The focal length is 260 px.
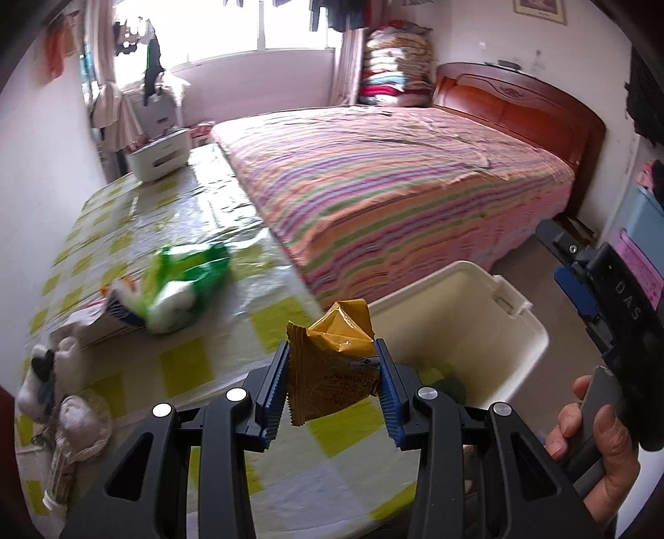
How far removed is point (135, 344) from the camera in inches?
8.77

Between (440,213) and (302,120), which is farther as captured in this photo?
(302,120)

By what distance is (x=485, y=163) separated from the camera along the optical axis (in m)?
0.67

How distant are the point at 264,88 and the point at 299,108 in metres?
0.47

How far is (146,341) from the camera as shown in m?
0.23

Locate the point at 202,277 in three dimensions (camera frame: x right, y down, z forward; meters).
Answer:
(-0.137, -0.004, 0.246)

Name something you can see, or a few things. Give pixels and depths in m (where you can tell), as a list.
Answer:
- white box [159, 152]: 0.532 m
- cream waste bin [523, 327]: 0.252 m
- striped bed [393, 183]: 0.475 m
- yellow cracker packet [334, 365]: 0.106 m
- booklet [98, 318]
- table [179, 365]: 0.212 m

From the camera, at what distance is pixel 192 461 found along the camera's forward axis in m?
0.14

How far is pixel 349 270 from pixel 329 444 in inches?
11.61

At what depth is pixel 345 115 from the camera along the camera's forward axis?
3.638 feet

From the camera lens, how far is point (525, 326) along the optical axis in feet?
0.82

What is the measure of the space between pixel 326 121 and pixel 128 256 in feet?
3.24

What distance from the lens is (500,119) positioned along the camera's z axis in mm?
1388

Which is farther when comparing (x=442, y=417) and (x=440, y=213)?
(x=440, y=213)

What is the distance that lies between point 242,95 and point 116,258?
99.72 inches

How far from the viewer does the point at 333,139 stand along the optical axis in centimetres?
71.5

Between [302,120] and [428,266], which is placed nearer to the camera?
[428,266]

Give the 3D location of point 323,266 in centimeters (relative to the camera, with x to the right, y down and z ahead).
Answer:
(-1.2, -2.3, 37.6)
